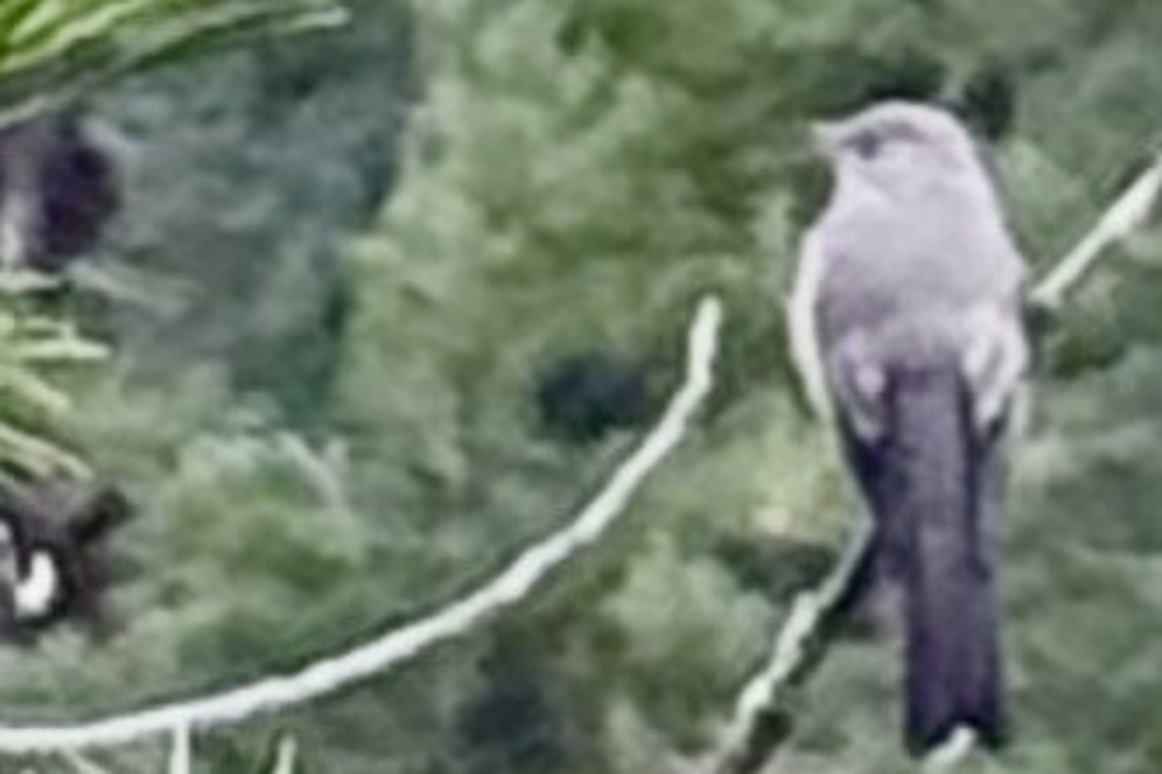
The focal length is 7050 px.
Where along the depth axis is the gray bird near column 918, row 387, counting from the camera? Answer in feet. 6.5 ft
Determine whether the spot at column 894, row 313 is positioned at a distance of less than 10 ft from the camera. yes
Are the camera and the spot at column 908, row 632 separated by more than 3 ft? yes
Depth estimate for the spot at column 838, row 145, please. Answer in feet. 6.5 ft
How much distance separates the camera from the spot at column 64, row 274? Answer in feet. 6.4 ft
